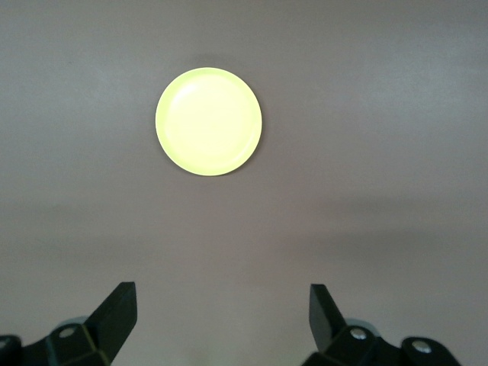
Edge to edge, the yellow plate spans 18.3 centimeters.
